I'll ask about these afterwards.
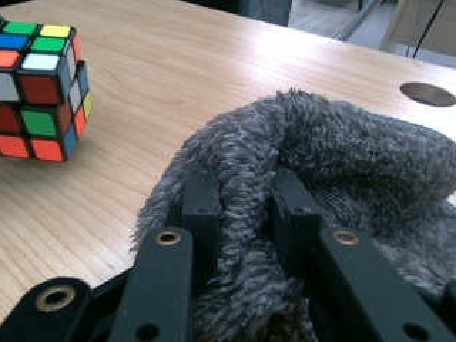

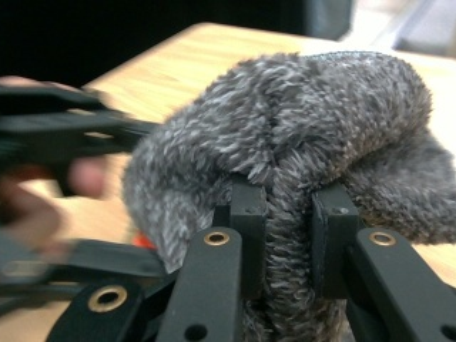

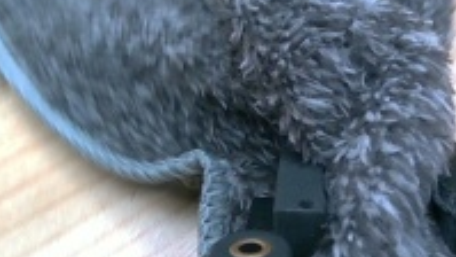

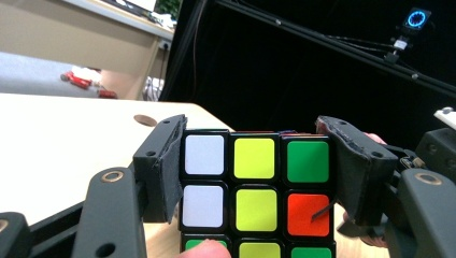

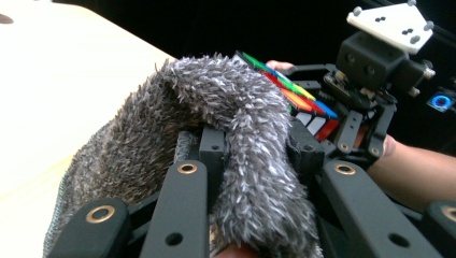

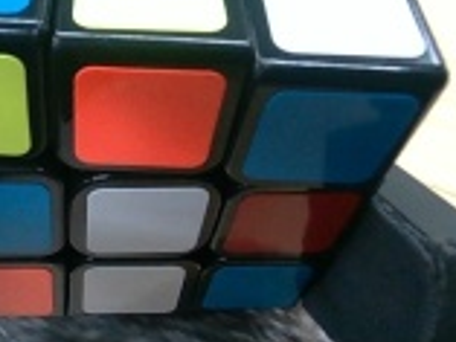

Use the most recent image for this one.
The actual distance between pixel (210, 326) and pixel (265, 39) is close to 10cm.
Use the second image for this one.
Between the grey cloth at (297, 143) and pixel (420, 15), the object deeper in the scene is pixel (420, 15).
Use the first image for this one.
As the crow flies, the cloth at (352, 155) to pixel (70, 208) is 15cm.
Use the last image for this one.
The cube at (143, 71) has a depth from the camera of 6cm.
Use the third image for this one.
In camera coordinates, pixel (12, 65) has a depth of 14cm.
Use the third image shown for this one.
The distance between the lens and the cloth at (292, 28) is 10cm.
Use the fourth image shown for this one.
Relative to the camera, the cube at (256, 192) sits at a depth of 9cm.
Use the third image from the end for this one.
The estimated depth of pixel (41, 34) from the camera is 124cm.
